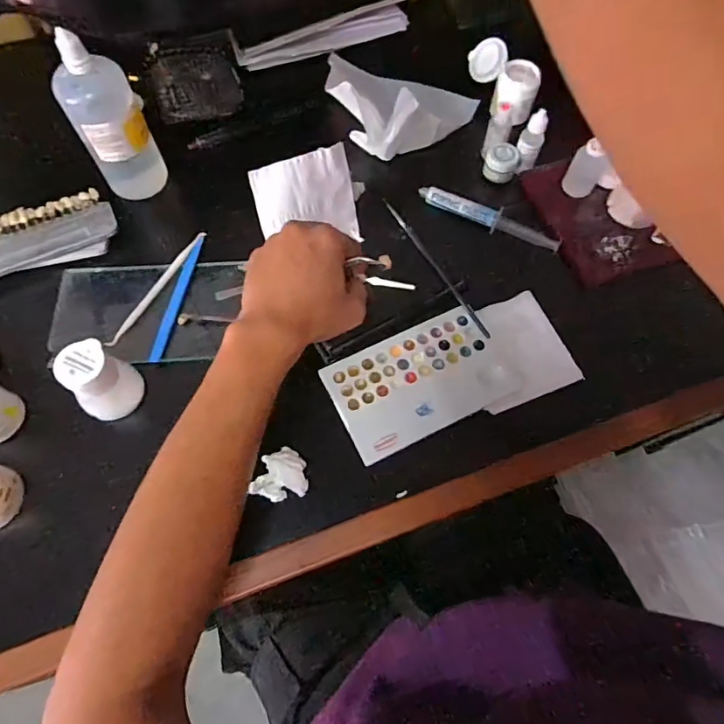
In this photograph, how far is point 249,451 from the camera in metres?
0.332

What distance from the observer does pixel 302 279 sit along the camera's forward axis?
36.6cm

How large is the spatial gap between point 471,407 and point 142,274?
34.1cm

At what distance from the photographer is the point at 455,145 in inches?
21.16

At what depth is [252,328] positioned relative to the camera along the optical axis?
1.110ft

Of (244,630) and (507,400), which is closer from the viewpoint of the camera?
(507,400)

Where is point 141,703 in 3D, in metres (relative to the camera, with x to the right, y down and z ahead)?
(-0.110, 0.170, 0.245)

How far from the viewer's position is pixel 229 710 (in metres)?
1.011

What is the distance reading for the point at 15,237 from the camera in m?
0.474

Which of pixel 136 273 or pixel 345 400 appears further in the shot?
pixel 136 273

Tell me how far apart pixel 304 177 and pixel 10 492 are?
34.6cm

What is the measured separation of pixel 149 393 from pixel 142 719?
25.1cm

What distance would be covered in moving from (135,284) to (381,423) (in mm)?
277

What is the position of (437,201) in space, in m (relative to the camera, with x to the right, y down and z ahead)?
(0.077, -0.163, 0.499)

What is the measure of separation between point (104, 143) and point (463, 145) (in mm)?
356

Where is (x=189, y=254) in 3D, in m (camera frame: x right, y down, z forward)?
(-0.168, -0.104, 0.478)

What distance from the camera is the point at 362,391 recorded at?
16.52 inches

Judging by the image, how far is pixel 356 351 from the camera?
44.3 cm

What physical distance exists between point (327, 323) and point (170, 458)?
144mm

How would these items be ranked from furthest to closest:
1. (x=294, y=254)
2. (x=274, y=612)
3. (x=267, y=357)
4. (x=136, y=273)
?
(x=274, y=612) > (x=136, y=273) > (x=294, y=254) > (x=267, y=357)

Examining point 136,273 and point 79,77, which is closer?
point 79,77

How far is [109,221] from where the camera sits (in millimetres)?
483

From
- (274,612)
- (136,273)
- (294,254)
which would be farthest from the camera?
(274,612)
